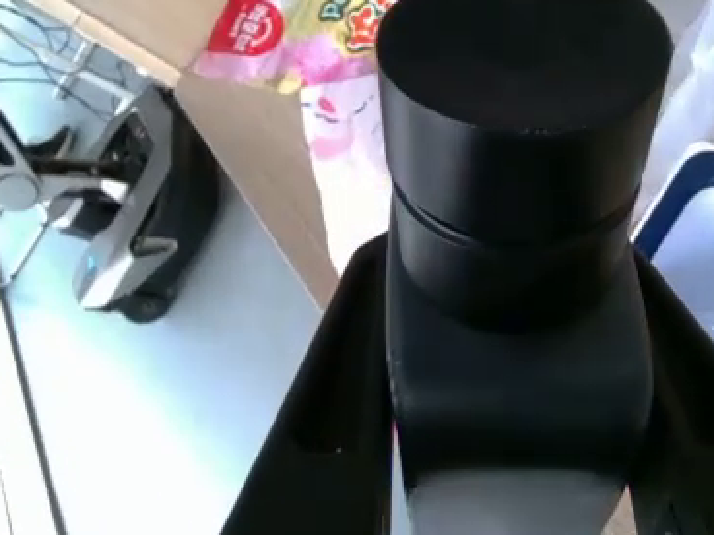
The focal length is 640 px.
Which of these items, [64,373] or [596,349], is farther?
[64,373]

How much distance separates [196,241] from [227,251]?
119 mm

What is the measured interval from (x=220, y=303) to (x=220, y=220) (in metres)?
0.267

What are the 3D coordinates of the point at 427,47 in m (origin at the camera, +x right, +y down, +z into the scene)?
(0.008, -0.023, 0.066)

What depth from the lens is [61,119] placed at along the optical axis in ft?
10.030

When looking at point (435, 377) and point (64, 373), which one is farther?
point (64, 373)

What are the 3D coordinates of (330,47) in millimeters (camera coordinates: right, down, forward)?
(-13, -124, 365)

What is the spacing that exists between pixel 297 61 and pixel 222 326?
59.18 inches

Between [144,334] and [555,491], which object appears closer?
[555,491]

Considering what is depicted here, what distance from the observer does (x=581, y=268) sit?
0.072 metres

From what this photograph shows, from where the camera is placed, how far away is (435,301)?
0.083 metres

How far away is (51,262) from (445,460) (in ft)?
9.947

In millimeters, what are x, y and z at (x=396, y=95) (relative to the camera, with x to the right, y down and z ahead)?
(4, -17, 64)

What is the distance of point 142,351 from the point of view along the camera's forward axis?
2.095 metres

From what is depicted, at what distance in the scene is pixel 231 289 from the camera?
5.982 feet

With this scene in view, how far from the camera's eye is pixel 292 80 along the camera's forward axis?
0.383 meters

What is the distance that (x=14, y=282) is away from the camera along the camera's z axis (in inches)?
121.83

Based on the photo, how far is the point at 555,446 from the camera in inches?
3.16

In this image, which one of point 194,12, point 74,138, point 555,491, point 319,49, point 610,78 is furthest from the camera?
point 74,138

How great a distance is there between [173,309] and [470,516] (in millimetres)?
2010

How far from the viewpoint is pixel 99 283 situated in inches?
74.89

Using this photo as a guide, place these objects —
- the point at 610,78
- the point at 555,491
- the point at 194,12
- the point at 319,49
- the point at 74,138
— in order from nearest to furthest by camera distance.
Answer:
1. the point at 610,78
2. the point at 555,491
3. the point at 319,49
4. the point at 194,12
5. the point at 74,138

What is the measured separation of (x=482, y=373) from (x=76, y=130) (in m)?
3.126
